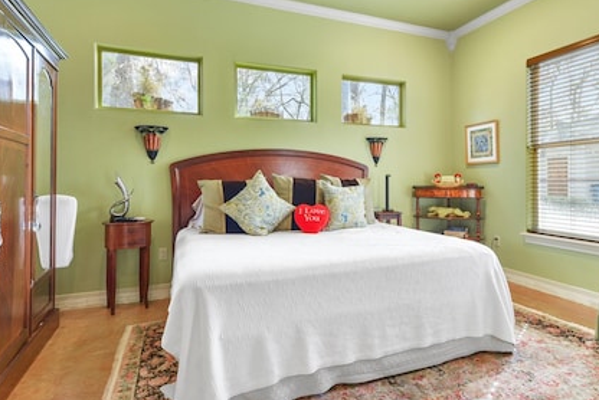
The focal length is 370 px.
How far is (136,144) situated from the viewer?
136 inches

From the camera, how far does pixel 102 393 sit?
203 centimetres

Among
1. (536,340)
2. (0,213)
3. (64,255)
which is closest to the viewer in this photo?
(0,213)

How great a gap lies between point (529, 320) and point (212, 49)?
3.66 m

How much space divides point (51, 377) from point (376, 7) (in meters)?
4.11

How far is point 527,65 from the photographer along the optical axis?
11.5ft

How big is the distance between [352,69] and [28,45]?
9.53ft

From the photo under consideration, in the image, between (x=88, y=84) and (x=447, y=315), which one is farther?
(x=88, y=84)

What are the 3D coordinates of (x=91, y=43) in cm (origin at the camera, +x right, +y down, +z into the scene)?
(-178, -137, 332)

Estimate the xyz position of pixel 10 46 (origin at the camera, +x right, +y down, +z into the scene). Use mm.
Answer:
(-1519, -822, 2072)

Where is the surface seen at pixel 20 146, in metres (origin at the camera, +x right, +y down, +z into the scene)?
(-1.57, -0.32, 2.24)

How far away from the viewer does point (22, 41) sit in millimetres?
2226

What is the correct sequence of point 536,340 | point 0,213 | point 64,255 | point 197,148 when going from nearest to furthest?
point 0,213 < point 536,340 < point 64,255 < point 197,148

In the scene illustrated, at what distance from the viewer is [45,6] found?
322 cm

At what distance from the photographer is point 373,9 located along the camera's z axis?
390 cm

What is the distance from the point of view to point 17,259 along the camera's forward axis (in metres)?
2.22

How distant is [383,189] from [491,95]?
5.28 feet

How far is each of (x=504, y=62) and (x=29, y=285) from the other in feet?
14.9

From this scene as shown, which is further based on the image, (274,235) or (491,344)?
(274,235)

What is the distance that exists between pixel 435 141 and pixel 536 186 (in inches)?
51.9

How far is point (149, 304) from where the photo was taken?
341 cm

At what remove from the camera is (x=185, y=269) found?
6.16ft

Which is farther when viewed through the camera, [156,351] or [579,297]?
[579,297]
